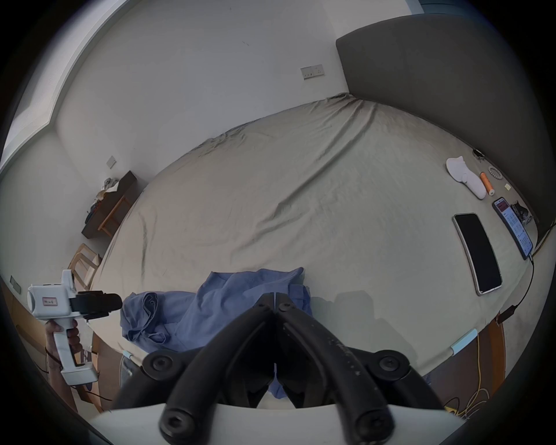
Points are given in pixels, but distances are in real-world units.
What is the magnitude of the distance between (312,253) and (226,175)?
1.548 feet

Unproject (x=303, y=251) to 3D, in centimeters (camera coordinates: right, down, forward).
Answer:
(4.3, 4.7, 27.2)

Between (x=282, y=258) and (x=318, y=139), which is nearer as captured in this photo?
(x=282, y=258)

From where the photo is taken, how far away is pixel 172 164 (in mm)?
1271

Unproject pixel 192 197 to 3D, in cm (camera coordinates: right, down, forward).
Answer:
(-33.0, -9.8, 57.4)

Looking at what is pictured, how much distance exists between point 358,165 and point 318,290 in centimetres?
32.0

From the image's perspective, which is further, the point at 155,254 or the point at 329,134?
the point at 329,134

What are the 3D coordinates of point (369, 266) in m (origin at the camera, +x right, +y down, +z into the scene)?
(0.135, 0.065, 0.215)

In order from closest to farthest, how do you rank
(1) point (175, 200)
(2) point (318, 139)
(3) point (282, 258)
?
(3) point (282, 258) → (2) point (318, 139) → (1) point (175, 200)

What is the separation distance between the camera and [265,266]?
27.7 cm

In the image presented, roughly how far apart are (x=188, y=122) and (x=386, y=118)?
1.418 meters

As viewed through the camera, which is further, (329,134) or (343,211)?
(329,134)

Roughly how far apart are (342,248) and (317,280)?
0.066 meters

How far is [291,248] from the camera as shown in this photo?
0.930 ft

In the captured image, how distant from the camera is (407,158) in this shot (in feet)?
1.069

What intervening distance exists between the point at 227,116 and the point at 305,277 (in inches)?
53.76

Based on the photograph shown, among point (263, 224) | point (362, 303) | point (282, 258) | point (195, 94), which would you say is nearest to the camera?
point (362, 303)

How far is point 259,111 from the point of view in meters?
1.114

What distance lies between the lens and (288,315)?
0.250 ft

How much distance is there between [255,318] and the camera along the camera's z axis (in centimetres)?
7.4

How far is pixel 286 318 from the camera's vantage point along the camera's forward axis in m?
0.074

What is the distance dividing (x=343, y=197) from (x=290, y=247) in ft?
0.495

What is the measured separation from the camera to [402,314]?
0.501 feet
